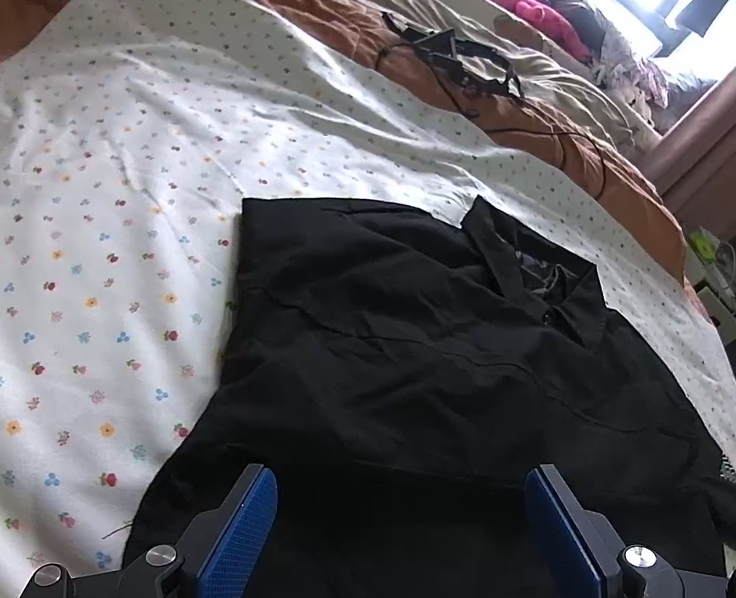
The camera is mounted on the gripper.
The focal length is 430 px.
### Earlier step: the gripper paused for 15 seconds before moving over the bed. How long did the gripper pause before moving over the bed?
It paused for 15 seconds.

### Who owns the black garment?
Can't tell from the photo.

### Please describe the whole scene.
A black collared garment is spread out on a white sheet with a small, colourful floral pattern. Two gripper fingers with blue inner surfaces reach in from the bottom edge. Behind it are rumpled orange-brown and pale fabrics, a dark strapped item with a cable, and a bright area in the top right corner.

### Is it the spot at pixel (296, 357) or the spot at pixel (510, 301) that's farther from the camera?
spot at pixel (510, 301)

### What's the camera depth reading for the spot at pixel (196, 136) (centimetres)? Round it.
33

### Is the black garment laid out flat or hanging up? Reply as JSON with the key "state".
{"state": "laid out flat"}

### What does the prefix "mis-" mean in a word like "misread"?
The prefix "mis-" means wrongly or badly.

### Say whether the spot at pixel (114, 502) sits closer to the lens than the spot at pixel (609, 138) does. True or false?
true

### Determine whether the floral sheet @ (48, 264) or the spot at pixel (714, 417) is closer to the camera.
floral sheet @ (48, 264)

